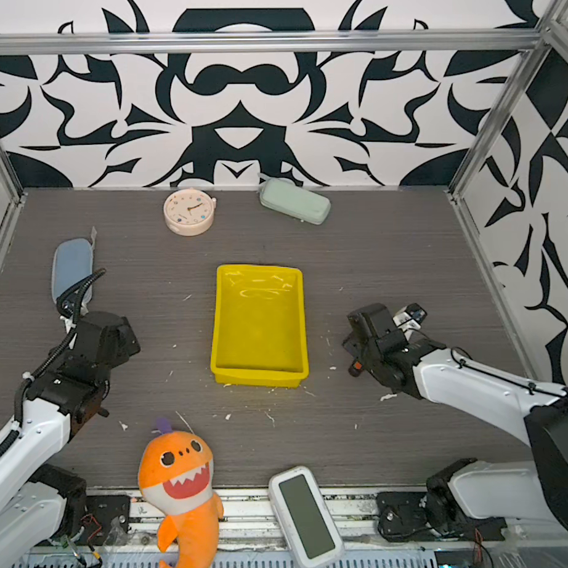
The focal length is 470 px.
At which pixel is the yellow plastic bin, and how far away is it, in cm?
(260, 338), 97.4 cm
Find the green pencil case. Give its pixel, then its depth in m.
(311, 206), 1.167 m
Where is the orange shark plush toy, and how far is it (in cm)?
(175, 472), 71.9 cm
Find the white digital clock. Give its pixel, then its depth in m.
(313, 536), 0.699 m
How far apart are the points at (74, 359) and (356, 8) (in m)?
0.829
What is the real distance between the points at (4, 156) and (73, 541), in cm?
87.8
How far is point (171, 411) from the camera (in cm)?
87.3
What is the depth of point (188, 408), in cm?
87.4
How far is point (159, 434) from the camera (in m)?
0.781
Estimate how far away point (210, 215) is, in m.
1.148
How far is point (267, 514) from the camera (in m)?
0.770
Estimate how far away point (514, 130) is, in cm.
104.9
